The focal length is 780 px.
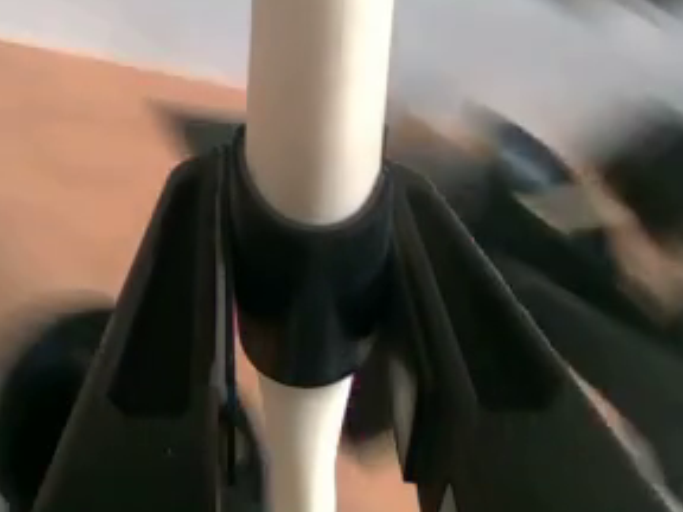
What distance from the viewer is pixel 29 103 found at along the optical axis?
2.155 feet

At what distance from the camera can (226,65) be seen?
946 mm

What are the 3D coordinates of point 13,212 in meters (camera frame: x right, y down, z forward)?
(-0.257, -0.034, 0.572)

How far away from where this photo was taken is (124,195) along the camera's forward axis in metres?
0.688

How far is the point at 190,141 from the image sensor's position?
81.5 cm

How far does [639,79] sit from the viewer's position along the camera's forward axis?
4.729 ft

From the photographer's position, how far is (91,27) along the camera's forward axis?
77.3cm

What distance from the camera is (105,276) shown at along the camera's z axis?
0.612 m

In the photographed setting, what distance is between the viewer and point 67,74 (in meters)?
0.721

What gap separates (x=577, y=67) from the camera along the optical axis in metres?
1.296

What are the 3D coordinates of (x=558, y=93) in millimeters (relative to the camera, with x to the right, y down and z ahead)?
(376, -287, 1382)
